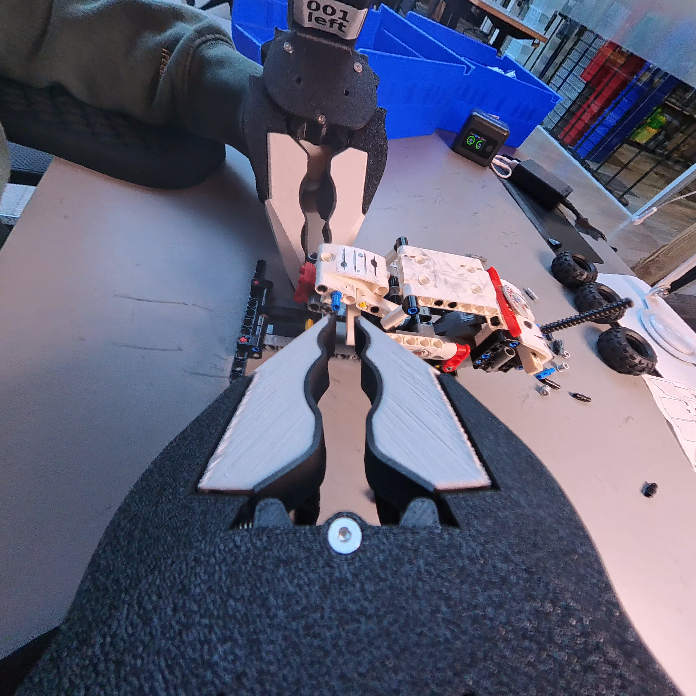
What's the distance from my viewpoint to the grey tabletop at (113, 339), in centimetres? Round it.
Roughly 18 centimetres

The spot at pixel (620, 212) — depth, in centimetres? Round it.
Roughly 313 centimetres

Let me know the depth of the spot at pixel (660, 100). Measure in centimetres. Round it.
Roughly 319 centimetres

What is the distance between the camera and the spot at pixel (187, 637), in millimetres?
Roughly 41 millimetres

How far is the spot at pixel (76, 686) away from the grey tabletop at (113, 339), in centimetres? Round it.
Roughly 18 centimetres

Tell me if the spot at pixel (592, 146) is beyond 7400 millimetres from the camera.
No

